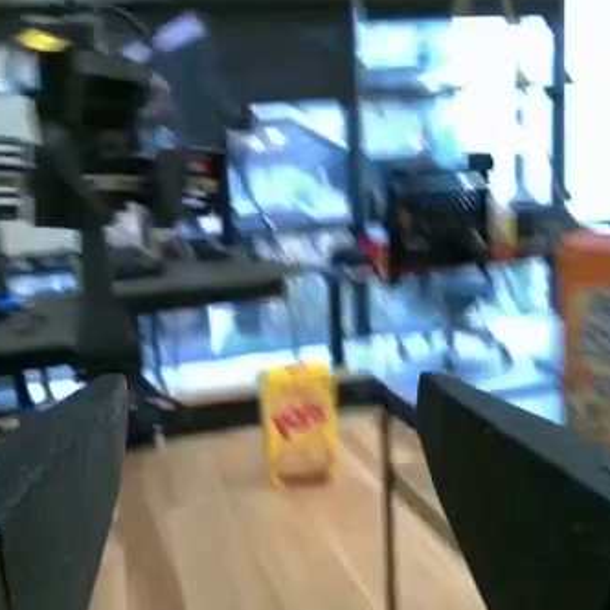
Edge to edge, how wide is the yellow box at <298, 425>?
Roughly 8.0 centimeters

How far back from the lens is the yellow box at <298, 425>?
Roughly 62.0 centimeters

